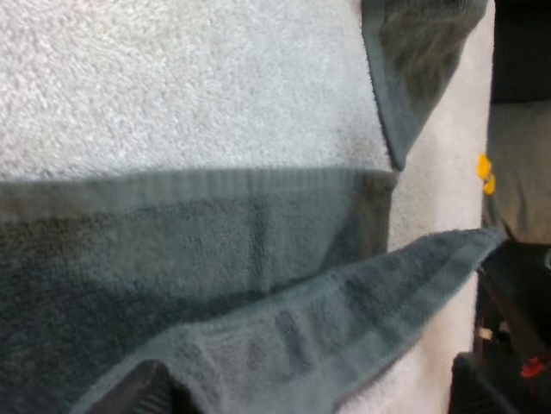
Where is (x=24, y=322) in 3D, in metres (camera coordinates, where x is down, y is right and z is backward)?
(0.031, -0.076, -0.154)

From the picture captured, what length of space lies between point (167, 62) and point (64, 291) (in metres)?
0.088

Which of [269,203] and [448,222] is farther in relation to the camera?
[448,222]

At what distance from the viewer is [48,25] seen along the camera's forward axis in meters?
0.153

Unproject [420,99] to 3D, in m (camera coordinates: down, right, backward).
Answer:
(-0.091, 0.104, -0.410)

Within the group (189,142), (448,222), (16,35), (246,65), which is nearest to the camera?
(16,35)

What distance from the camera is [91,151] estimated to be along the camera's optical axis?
16.9cm

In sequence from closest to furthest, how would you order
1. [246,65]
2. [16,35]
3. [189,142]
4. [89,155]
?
1. [16,35]
2. [89,155]
3. [189,142]
4. [246,65]

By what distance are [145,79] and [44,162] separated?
48 millimetres

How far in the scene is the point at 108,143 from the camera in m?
0.174

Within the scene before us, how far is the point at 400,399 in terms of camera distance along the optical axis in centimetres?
43.9

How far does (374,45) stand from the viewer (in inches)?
13.28

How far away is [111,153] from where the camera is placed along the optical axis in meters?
0.175

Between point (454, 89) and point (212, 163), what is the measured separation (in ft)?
1.147

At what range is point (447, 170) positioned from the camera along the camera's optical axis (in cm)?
49.7

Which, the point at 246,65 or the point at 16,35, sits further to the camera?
the point at 246,65

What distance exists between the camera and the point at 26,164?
0.495ft

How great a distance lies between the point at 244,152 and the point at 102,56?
8.0cm

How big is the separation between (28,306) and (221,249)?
0.087 metres

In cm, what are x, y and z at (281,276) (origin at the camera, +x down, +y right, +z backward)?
(3.0, -0.2, -26.3)

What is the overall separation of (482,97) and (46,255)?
1.768ft

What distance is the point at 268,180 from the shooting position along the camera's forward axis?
0.252 meters

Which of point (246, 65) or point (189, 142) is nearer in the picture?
point (189, 142)
